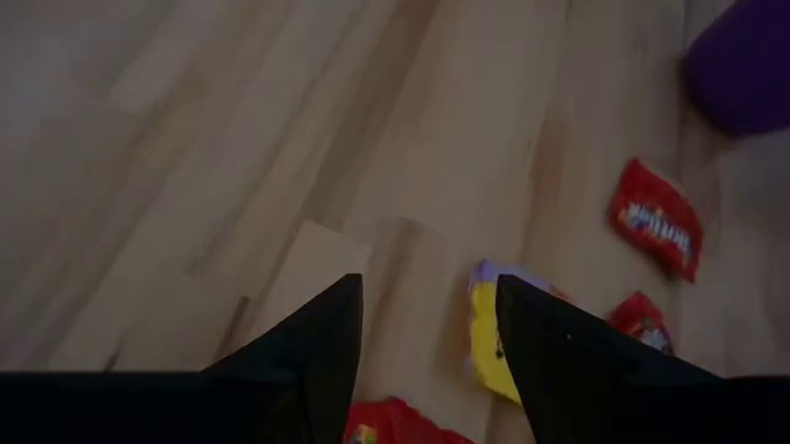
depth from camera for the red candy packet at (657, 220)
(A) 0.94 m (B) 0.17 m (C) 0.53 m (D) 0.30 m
(D)
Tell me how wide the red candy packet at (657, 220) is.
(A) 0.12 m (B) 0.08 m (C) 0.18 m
(B)
